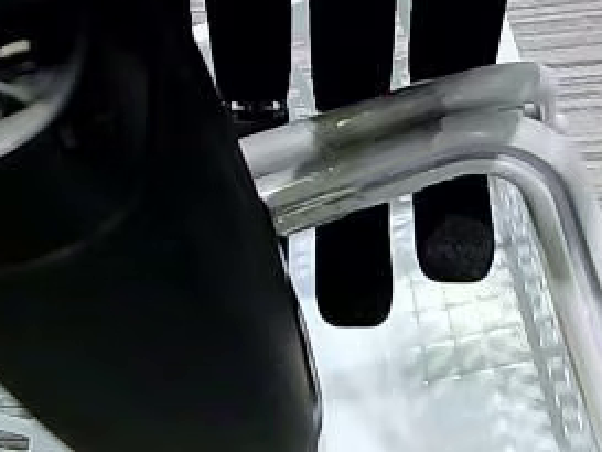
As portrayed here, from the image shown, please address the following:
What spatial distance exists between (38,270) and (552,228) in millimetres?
88

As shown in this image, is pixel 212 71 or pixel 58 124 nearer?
pixel 58 124

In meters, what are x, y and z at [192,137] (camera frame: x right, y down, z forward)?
(-0.011, -0.009, 0.064)

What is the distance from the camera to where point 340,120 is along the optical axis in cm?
10.3

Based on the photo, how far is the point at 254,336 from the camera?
78 mm

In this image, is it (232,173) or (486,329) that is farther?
(486,329)

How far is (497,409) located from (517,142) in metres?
0.281

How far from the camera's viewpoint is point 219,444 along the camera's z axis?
0.285 feet

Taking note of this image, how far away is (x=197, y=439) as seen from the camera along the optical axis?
3.33 inches

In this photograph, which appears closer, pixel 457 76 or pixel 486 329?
pixel 457 76

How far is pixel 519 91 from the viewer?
0.103m

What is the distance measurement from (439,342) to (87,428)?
0.331m

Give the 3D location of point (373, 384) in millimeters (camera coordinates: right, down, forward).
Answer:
(42, 91, 388)

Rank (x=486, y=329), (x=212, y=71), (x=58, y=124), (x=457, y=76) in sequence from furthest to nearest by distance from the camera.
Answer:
1. (x=486, y=329)
2. (x=212, y=71)
3. (x=457, y=76)
4. (x=58, y=124)

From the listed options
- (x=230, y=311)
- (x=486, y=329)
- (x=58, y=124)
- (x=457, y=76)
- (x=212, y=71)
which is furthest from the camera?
(x=486, y=329)

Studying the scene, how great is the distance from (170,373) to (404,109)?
5.5 cm

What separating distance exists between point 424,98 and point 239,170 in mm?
44

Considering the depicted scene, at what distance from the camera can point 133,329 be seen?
6.8 cm

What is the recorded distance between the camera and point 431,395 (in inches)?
14.74

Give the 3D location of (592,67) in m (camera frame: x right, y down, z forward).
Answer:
(0.336, -0.185, 0.762)

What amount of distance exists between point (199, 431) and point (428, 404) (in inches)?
12.17

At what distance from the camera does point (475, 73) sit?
10.4 cm

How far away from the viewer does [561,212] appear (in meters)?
0.114
